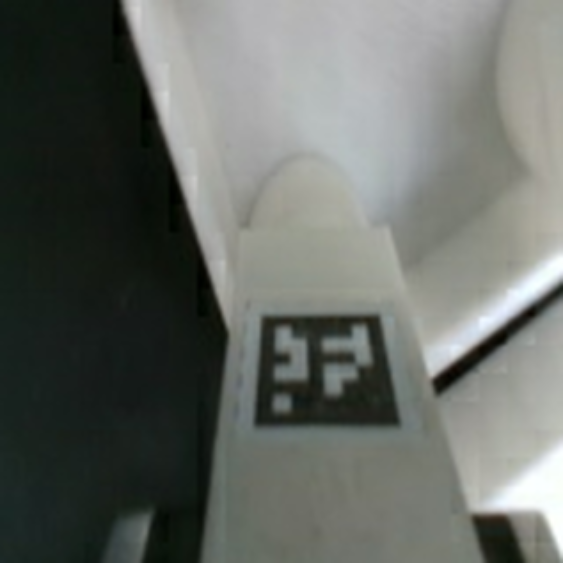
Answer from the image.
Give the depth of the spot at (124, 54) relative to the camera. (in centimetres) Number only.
13.4
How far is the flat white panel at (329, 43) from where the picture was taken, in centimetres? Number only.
13.4
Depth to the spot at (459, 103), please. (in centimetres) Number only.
13.9
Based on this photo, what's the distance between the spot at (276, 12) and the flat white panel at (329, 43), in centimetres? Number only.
1.4
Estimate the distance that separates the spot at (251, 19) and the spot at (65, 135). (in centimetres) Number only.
4.9
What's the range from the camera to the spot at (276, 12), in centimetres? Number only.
13.2
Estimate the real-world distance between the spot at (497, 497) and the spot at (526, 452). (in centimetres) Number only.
1.0
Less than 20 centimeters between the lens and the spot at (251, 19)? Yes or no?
yes
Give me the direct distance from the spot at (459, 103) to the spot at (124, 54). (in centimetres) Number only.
8.3
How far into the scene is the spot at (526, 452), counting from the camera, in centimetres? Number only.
13.7
